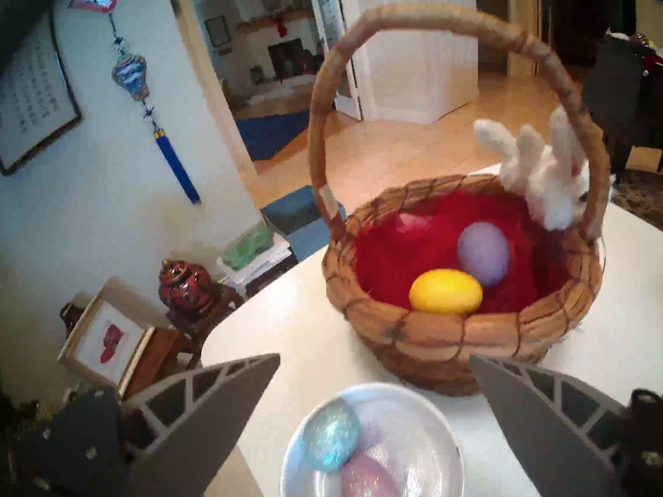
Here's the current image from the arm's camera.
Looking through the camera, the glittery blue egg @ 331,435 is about 8.4 inches away.
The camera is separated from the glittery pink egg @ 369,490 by 7.4 inches.
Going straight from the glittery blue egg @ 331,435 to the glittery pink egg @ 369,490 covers 1.9 inches.
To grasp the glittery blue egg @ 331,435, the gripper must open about 2.0 inches.
